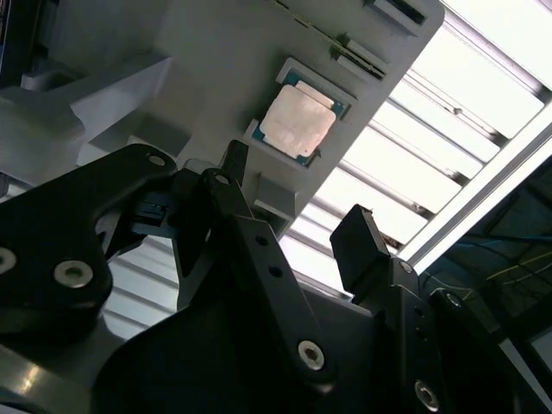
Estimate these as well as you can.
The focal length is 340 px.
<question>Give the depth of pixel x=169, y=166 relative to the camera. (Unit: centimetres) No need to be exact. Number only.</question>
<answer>11</answer>
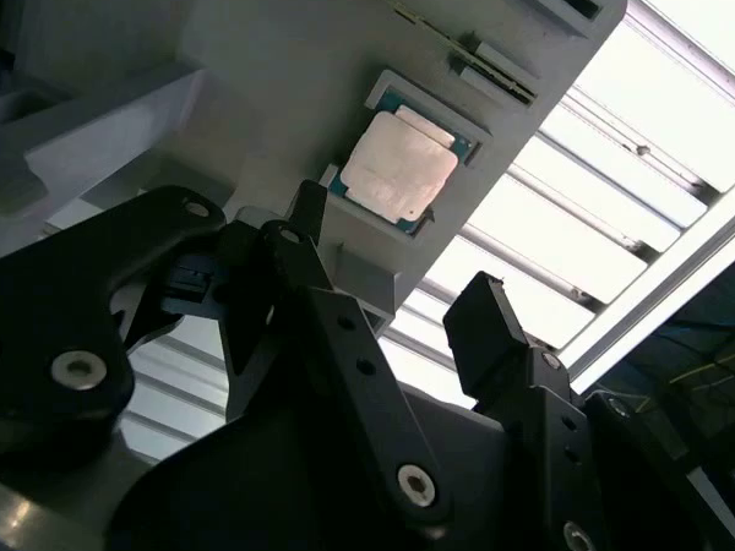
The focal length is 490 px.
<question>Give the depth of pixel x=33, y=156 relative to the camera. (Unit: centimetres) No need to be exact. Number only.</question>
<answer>11</answer>
